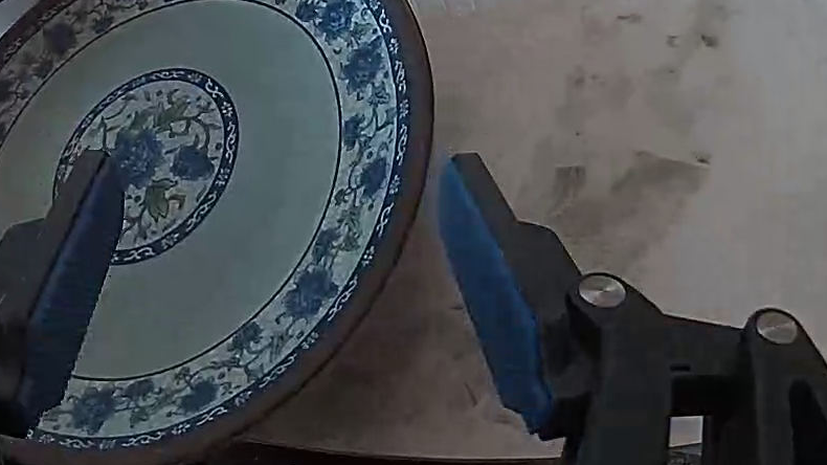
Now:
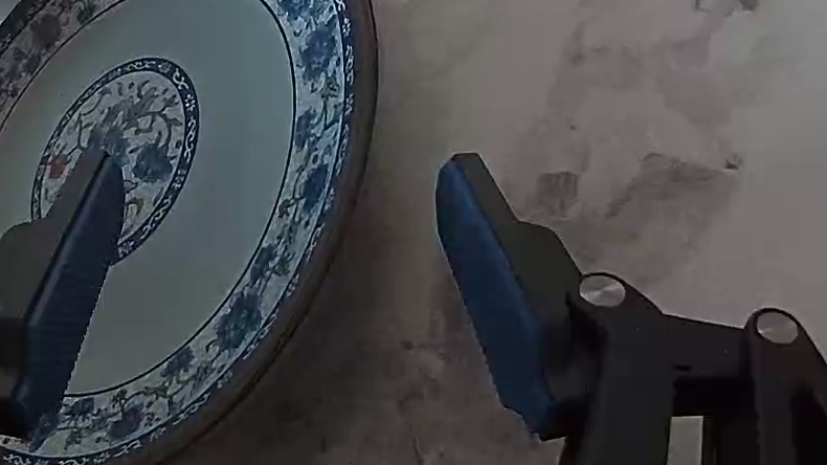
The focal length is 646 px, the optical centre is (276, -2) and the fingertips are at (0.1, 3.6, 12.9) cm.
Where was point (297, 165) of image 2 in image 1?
[349, 161]
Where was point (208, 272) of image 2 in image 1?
[267, 255]
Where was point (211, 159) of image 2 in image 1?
[256, 159]
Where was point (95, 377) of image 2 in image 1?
[150, 359]
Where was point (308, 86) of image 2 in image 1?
[353, 95]
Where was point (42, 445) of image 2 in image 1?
[103, 427]
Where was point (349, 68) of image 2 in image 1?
[399, 80]
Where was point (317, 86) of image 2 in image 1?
[364, 95]
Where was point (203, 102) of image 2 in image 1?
[241, 109]
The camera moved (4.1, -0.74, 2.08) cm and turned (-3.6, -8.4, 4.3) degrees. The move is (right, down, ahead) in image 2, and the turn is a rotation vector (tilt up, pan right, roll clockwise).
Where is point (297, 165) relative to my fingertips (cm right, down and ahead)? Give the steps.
In image 1: (349, 161)
Lens distortion: small
Without the rotation = (349, 161) rotated by (3.6, 8.4, -4.3) degrees = (456, 113)
Parallax in x = 456 - 297 = 159 px
Pixels from centre = 456 - 276 = 180 px
Depth = (focal length * move right - pixels from centre * move ahead) / parallax = (646 * 4.1 - 180 * 2.08) / 159 = (2648.6 - 374.4) / 159 = 2274.2 / 159 = 14.3 cm
Right of the camera = (x - centre x) * depth / focal length = (297 - 276) * 14.3 / 646 = 0.5 cm
Down from the camera = (y - centre y) * depth / focal length = (165 - (-2)) * 14.3 / 646 = 3.7 cm
From the fingertips = (right, down, depth) - fingertips = (0.5, 3.7, 14.3) - (0.1, 3.6, 12.9) = (0.4, 0.1, 1.4) cm
Between the fingers? maybe
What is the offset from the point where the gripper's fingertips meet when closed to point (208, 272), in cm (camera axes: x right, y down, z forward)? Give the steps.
In image 1: (267, 255)
Lens distortion: large, but it mostly cancels out here
Without the rotation = (267, 255) rotated by (3.6, 8.4, -4.3) degrees = (379, 208)
Parallax in x = 379 - 208 = 171 px
Pixels from centre = 379 - 276 = 103 px
Depth = (focal length * move right - pixels from centre * move ahead) / parallax = (646 * 4.1 - 103 * 2.08) / 171 = (2648.6 - 214.24) / 171 = 2434.36 / 171 = 14.2 cm
Right of the camera ~ -1.6 cm
Down from the camera ~ 6.5 cm
From the fingertips = (right, down, depth) - fingertips = (-1.6, 6.5, 14.2) - (0.1, 3.6, 12.9) = (-1.7, 2.9, 1.3) cm
Between the fingers? no
